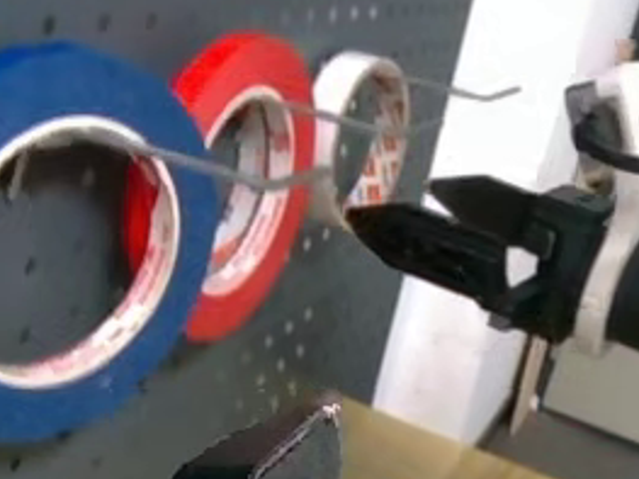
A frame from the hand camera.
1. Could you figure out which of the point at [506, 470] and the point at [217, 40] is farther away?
The point at [506, 470]
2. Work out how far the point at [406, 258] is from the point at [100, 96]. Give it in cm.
Approximately 17.1 cm
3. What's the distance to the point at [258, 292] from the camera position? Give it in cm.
Approximately 42.5 cm
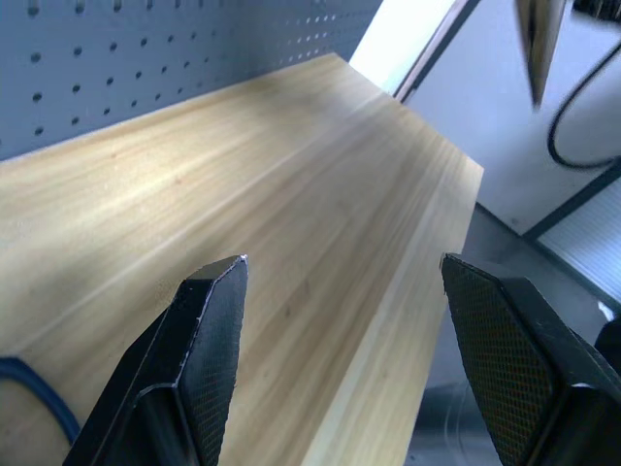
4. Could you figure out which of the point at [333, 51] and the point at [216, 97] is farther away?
The point at [333, 51]
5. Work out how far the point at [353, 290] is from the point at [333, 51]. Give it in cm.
Approximately 47.5 cm
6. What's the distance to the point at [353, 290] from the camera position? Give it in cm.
Approximately 29.3 cm
